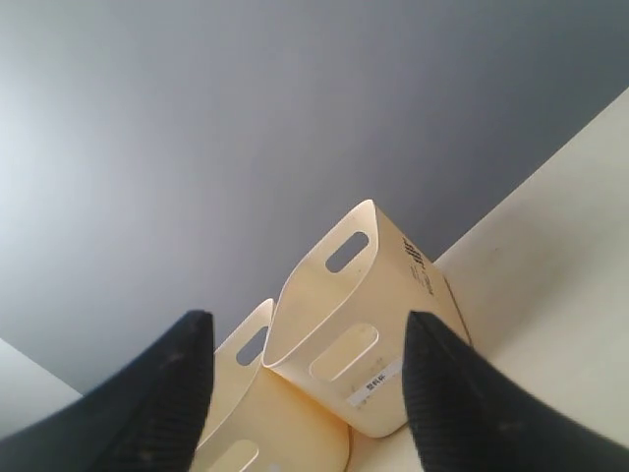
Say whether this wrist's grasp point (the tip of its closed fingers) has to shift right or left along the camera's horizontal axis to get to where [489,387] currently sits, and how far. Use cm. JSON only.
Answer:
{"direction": "right", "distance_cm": 3.1}

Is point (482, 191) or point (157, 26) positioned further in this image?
point (482, 191)

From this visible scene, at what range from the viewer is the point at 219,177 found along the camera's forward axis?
3.220 feet

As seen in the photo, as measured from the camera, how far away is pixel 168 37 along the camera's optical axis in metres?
0.885

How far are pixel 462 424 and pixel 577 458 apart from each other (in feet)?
0.073

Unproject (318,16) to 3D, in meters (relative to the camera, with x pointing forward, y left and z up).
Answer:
(0.862, -0.011, 0.353)

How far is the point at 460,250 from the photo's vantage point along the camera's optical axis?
65.1cm

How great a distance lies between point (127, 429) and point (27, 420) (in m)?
1.490

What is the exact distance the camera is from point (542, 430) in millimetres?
70

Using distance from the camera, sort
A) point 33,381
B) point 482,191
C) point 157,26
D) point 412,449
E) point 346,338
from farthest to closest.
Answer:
point 33,381, point 482,191, point 157,26, point 346,338, point 412,449

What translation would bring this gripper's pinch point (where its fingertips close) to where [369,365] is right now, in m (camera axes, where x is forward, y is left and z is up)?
(0.337, -0.053, -0.109)

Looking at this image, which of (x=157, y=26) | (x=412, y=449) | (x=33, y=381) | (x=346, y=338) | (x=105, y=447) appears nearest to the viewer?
(x=105, y=447)

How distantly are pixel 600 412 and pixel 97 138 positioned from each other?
0.928 metres

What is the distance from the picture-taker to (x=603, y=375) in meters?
0.348

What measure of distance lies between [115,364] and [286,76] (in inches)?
31.32

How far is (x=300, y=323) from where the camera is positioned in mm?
613

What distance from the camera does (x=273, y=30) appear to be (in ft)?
2.869

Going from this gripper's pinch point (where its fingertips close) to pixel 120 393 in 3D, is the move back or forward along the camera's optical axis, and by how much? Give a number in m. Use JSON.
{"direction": "back", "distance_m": 0.041}

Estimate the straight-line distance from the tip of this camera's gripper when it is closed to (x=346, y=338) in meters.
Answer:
0.558

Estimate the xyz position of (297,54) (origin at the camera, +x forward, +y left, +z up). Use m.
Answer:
(0.888, 0.028, 0.294)

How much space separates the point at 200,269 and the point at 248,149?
29.6 centimetres

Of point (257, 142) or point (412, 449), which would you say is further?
point (257, 142)

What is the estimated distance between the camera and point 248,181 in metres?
0.982

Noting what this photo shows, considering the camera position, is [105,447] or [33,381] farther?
[33,381]

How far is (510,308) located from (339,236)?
25.1 centimetres

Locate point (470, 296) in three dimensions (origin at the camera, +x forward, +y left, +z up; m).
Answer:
(0.555, -0.180, -0.092)

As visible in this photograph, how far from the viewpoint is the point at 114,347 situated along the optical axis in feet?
3.789
